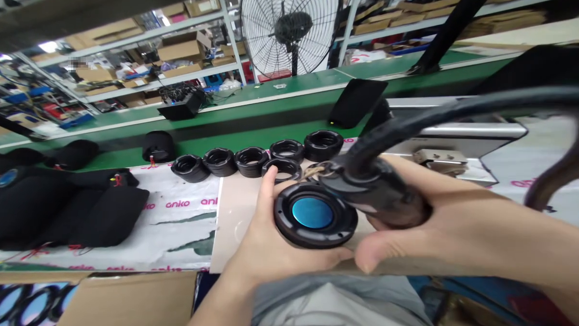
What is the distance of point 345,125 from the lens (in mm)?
473

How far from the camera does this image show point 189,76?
1388mm

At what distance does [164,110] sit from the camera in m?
0.550

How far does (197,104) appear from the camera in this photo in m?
0.610

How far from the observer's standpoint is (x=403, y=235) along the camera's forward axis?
0.436ft

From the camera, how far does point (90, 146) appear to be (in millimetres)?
396

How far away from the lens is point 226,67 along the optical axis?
1.377m

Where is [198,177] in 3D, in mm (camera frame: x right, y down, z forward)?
(-230, 52, 345)

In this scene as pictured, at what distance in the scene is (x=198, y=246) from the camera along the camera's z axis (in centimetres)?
26.2

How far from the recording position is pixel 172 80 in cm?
136.8

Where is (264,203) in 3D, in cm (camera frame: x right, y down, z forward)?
(-2.9, 6.0, 17.1)
